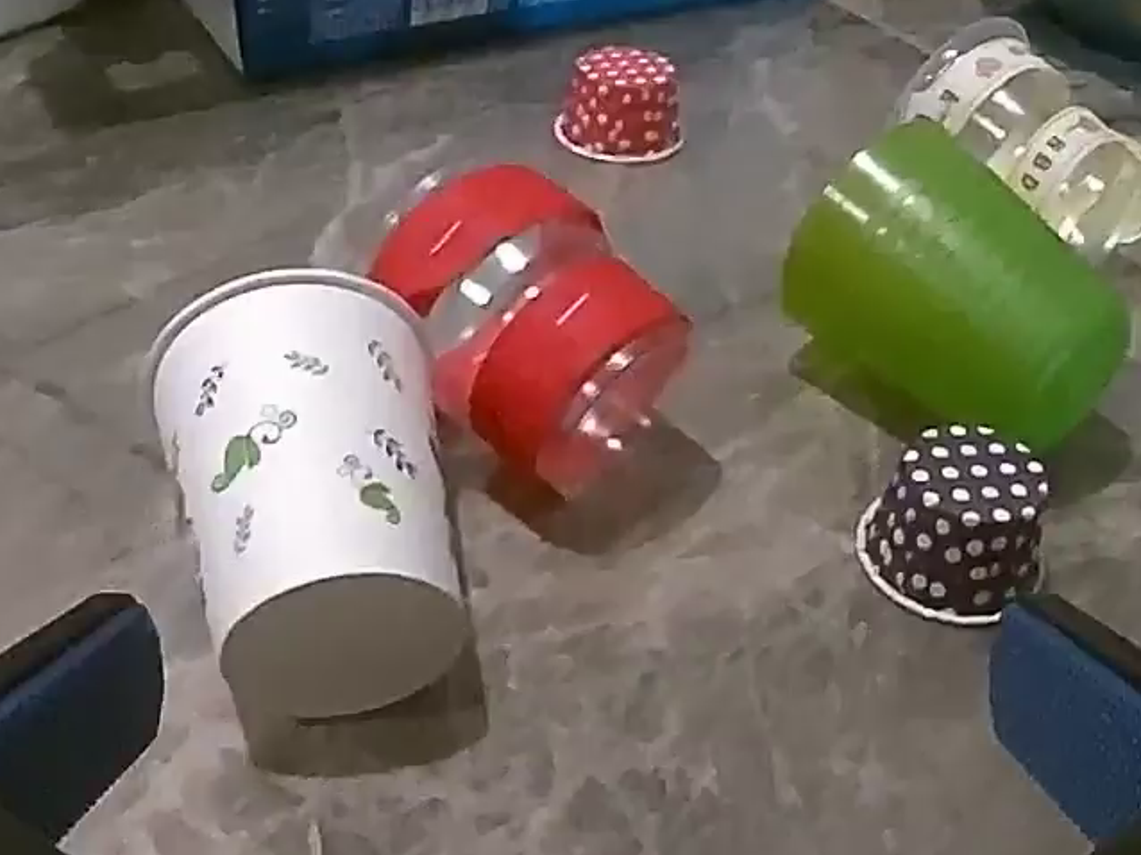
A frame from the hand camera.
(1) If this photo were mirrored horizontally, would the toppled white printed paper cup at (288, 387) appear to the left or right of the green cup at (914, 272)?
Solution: right
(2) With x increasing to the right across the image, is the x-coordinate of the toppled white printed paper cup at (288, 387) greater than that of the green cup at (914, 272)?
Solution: no
